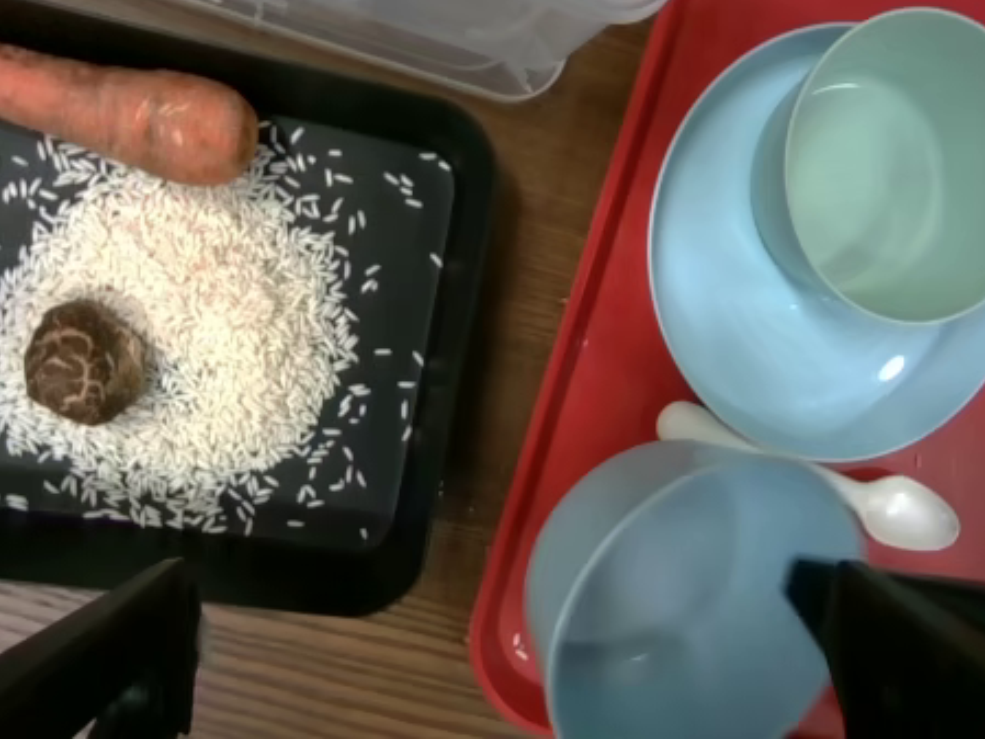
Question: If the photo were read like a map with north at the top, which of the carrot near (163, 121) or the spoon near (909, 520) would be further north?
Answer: the carrot

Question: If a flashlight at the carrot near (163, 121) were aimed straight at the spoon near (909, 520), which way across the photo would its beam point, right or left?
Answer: right

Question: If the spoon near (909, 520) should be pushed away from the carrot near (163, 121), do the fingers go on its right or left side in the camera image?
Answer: left

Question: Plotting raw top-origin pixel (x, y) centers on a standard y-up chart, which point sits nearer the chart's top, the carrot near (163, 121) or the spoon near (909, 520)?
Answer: the spoon

